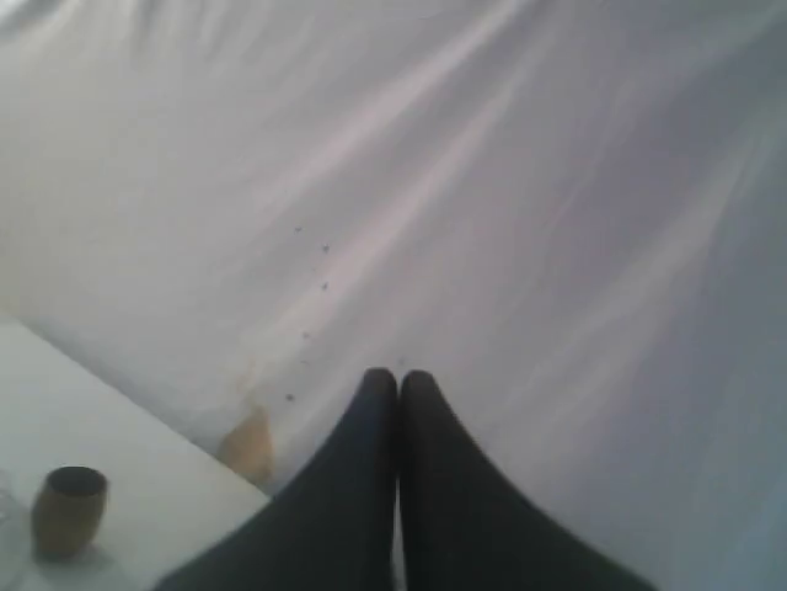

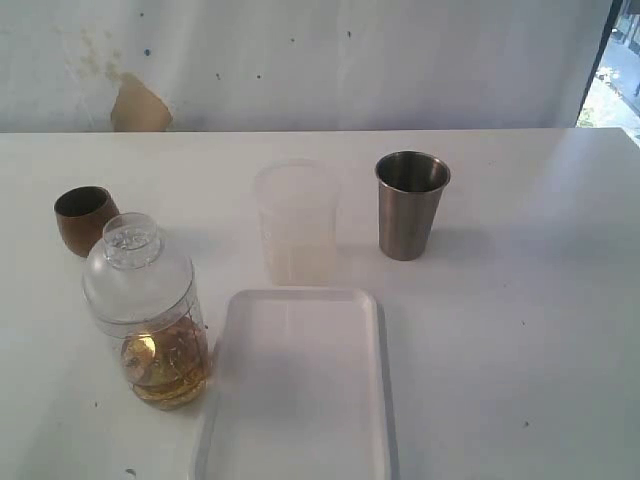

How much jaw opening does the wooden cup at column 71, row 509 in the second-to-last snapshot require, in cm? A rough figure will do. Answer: Around 8cm
